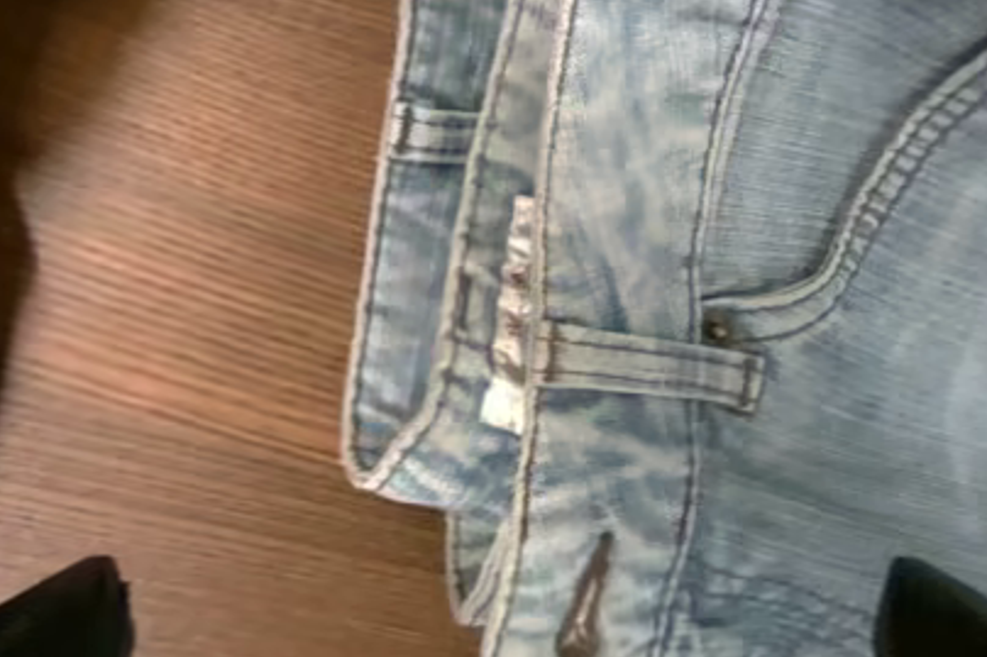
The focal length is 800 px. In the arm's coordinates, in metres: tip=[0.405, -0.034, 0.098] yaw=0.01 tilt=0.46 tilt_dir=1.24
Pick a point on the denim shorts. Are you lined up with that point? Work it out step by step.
Denim shorts: pixel (826, 291)
Where the gripper would land: (443, 452)
Offset right in the picture ≈ 0.090 m
Offset up in the picture ≈ 0.039 m
Picture right, in the arm's axes = (cos(yaw), sin(yaw)) = (cos(0.01), sin(0.01)) = (1.000, 0.010)
Picture up, in the arm's axes = (-sin(yaw), cos(yaw)) = (-0.010, 1.000)
Move = offset right × picture right + offset up × picture up = 0.090 × (1.000, 0.010) + 0.039 × (-0.010, 1.000) = (0.090, 0.040) m
New position = tip + move = (0.405, -0.034) + (0.090, 0.040) = (0.495, 0.006) m
Length of the move = √(0.090² + 0.040²) = 0.098 m
Lined up (within 0.02 m)? 0.098 ≥ 0.02, so no
